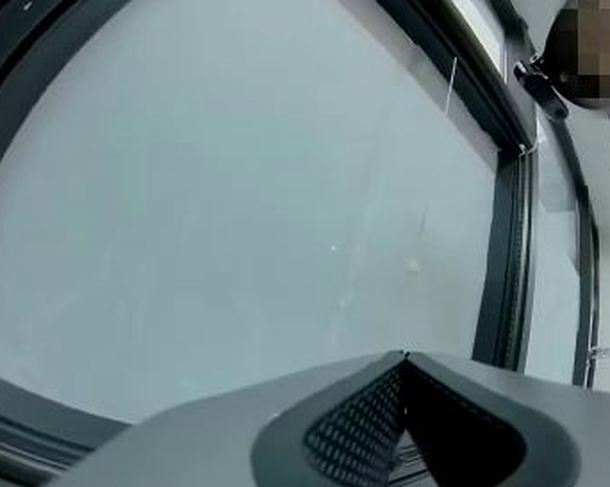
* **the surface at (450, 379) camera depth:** 76 mm
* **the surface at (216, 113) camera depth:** 292 mm
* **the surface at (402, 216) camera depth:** 423 mm
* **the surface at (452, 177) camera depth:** 498 mm
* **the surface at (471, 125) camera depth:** 546 mm
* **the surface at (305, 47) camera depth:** 341 mm
